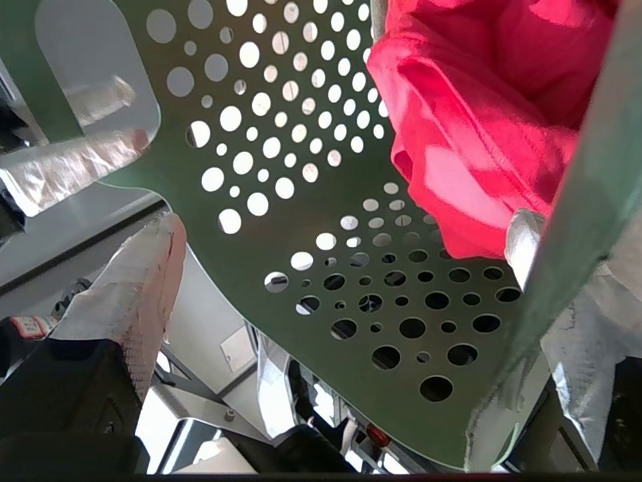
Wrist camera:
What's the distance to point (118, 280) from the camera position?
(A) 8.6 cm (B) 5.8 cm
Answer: (A)
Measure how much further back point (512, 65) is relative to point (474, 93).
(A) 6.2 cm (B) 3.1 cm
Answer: (B)
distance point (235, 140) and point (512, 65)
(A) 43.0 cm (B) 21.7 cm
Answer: (B)
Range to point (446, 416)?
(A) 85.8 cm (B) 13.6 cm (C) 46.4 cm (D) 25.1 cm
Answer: (D)
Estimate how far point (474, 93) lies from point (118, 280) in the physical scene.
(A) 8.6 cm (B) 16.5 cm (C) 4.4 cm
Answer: (B)
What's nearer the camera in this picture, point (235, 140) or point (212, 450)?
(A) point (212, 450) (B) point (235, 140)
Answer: (B)
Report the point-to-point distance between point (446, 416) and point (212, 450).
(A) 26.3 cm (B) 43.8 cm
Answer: (A)
